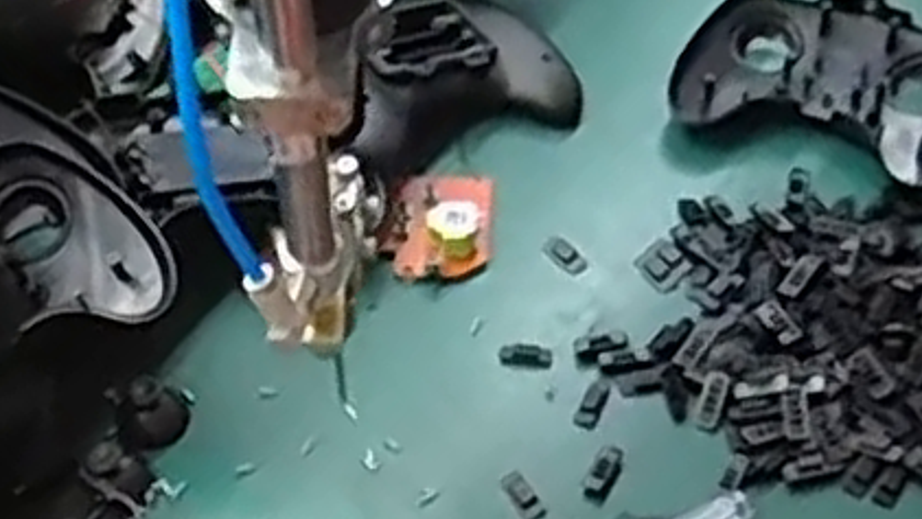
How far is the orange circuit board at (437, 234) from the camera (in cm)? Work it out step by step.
Edge pixels: (443, 175), (443, 282)
Actual size ≈ 4.3 cm
Size in the image = 282 - 175 = 107 px
Focal length ≈ 1340 px
Distance = focal length · actual size / size in the image = 1340 · 4.3 / 107 = 53.9 cm
